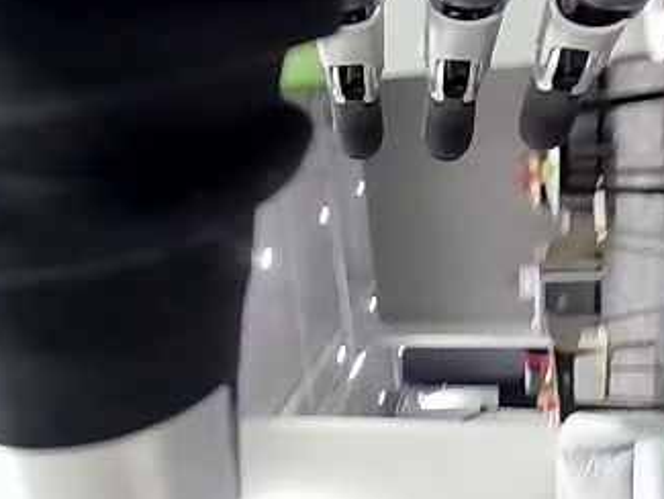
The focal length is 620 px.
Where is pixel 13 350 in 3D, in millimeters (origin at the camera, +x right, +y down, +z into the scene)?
(-31, 10, 62)

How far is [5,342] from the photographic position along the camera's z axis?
6.1cm

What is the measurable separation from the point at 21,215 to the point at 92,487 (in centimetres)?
3.2

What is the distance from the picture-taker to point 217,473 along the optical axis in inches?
3.08

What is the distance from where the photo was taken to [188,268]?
0.211 feet

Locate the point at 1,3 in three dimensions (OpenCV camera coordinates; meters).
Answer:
(-0.026, -0.019, 0.050)

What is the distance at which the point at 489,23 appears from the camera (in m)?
0.140

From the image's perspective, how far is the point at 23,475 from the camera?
6.8 centimetres

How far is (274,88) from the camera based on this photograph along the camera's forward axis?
0.066 metres

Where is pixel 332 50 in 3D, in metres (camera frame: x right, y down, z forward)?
(0.000, -0.046, 0.143)

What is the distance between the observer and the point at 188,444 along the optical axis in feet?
0.235

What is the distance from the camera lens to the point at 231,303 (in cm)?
7.2

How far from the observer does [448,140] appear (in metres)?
0.181
